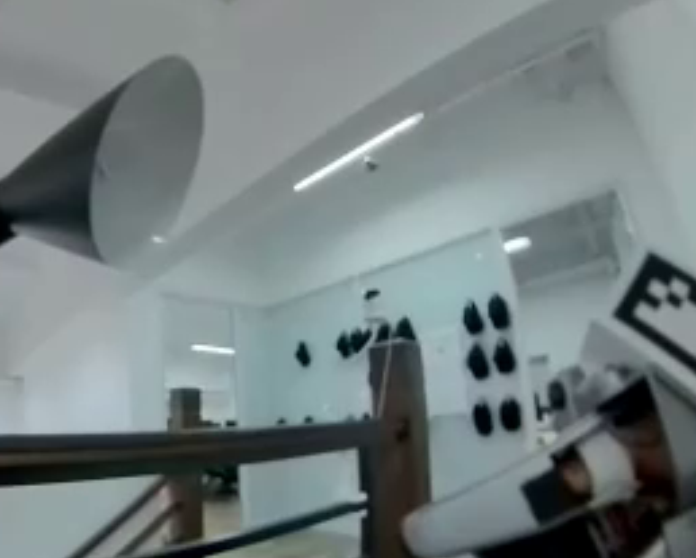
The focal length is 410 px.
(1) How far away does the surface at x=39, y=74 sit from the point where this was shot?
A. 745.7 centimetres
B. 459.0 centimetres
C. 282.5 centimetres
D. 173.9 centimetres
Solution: C. 282.5 centimetres
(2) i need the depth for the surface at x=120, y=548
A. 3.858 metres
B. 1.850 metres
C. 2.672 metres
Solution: B. 1.850 metres
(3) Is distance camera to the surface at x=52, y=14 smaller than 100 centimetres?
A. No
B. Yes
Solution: A. No
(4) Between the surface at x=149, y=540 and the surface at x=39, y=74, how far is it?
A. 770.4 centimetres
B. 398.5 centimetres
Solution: B. 398.5 centimetres
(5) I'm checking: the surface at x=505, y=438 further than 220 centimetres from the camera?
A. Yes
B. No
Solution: A. Yes
